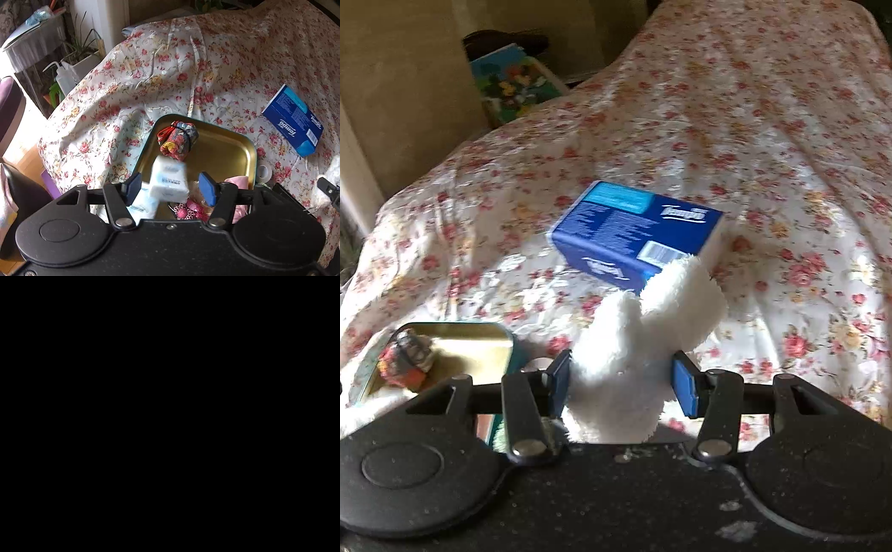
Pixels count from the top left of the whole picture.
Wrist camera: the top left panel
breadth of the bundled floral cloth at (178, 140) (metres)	0.058
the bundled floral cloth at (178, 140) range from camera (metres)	0.248
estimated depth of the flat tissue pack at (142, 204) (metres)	0.221
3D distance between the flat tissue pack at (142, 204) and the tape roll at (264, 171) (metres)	0.234
